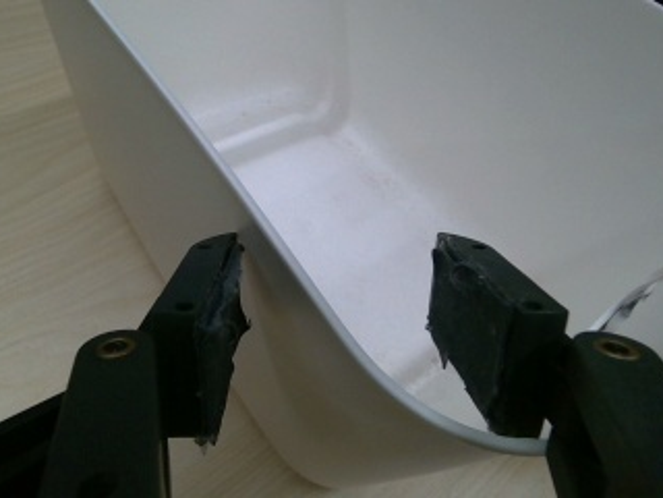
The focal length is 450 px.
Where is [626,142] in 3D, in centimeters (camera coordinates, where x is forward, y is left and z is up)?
(22.6, -14.2, 5.2)

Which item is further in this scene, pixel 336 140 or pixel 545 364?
pixel 336 140

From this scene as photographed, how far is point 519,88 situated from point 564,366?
0.216 m

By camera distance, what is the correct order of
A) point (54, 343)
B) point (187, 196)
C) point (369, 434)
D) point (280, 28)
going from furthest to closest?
point (280, 28), point (54, 343), point (187, 196), point (369, 434)

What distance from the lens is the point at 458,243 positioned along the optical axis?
0.099 metres

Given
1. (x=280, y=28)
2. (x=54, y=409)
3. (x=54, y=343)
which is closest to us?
(x=54, y=409)

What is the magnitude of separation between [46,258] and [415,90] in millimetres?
238

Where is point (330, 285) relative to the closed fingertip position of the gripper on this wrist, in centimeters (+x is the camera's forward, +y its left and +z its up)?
(13.4, 0.3, -1.2)

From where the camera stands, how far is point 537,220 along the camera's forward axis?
0.260 metres

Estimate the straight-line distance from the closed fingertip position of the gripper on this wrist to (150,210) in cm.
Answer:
11.4

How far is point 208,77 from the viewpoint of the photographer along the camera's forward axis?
286mm

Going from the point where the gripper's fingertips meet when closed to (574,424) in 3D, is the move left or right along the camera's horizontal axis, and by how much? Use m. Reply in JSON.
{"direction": "right", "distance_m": 0.035}

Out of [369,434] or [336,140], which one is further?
[336,140]

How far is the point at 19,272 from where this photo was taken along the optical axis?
22.5 cm

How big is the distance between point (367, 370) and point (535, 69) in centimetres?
22.5

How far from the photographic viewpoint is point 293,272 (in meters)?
0.086

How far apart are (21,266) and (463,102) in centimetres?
26.4

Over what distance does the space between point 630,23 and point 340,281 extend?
182 mm

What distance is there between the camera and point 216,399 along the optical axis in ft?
0.260

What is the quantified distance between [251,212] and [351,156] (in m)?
0.223

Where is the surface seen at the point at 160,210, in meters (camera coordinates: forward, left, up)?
(0.176, 0.069, 0.015)

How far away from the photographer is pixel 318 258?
0.840ft

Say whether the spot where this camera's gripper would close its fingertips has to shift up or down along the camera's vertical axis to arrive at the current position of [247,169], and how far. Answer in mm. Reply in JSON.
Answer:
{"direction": "up", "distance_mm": 58}

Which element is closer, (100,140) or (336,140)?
(100,140)

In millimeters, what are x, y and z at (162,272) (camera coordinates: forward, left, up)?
(224, 86, -12)

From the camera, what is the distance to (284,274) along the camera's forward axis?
89 millimetres

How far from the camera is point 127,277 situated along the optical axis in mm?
234
